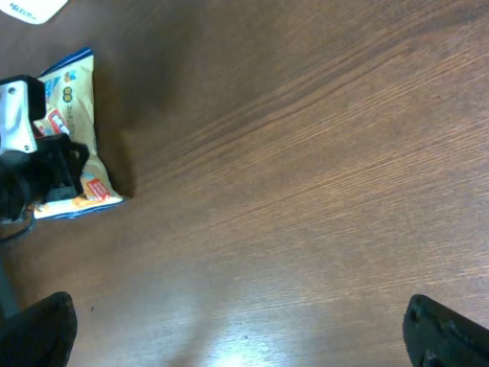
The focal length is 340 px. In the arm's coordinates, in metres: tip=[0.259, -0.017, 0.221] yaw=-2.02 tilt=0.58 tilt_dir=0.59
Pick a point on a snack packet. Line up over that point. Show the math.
Snack packet: at (66, 78)
Where the gripper would land: (371, 195)
Error right in the picture ≈ -0.371 m
Error up in the picture ≈ 0.122 m
Picture right, in the arm's axes = (cos(yaw), sin(yaw)) = (cos(-2.02), sin(-2.02)) = (-0.434, -0.901)
Picture up, in the arm's axes = (-sin(yaw), cos(yaw)) = (0.901, -0.434)
Move = error right × picture right + error up × picture up = -0.371 × (-0.434, -0.901) + 0.122 × (0.901, -0.434) = (0.271, 0.281) m
Goal = tip + move = (0.259, -0.017) + (0.271, 0.281) = (0.530, 0.264) m
Length of the move = √(0.271² + 0.281²) = 0.390 m
Lined up before the move (within 0.02 m)? 0.390 ≥ 0.02, so no
